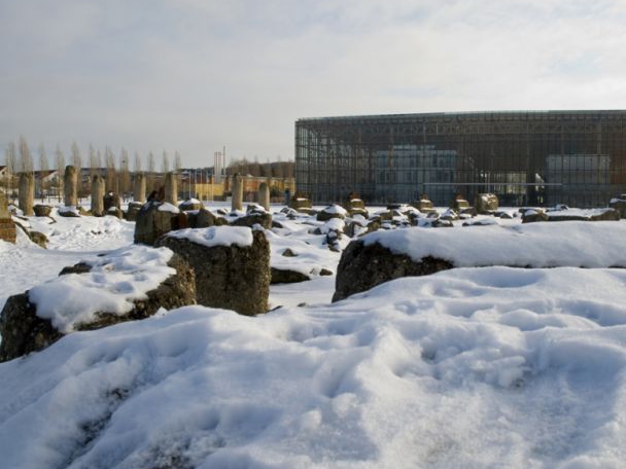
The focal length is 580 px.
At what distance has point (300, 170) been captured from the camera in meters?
60.7

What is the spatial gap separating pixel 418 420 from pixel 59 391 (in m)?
1.37

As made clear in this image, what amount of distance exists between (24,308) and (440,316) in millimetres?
2436

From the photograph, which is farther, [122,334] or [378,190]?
[378,190]

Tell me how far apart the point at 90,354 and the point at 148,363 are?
279 millimetres

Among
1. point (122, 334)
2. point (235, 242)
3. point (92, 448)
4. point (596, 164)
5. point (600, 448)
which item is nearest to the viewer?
point (600, 448)

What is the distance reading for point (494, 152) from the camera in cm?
5428

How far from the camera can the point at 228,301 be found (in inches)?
255

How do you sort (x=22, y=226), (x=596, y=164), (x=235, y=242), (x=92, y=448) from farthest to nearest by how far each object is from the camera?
(x=596, y=164) → (x=22, y=226) → (x=235, y=242) → (x=92, y=448)

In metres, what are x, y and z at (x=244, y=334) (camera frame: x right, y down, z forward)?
(-0.29, 0.43, 2.54)

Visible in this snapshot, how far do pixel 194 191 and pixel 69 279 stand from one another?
6341 centimetres

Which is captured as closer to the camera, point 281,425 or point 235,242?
point 281,425

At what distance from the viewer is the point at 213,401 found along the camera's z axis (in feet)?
6.71

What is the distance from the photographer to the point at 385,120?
56.7m

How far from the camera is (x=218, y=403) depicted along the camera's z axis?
203 cm

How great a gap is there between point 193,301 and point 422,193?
51.4 m

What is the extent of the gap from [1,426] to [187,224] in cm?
1216

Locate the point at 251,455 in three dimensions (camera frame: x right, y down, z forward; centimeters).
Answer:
(-18, 66, 176)

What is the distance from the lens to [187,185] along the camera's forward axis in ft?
211

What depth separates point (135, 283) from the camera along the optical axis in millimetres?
3888

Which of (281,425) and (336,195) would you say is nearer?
(281,425)

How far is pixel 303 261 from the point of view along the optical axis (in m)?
10.4

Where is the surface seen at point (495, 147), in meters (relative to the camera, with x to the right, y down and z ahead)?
(17.29, -8.24, 54.36)
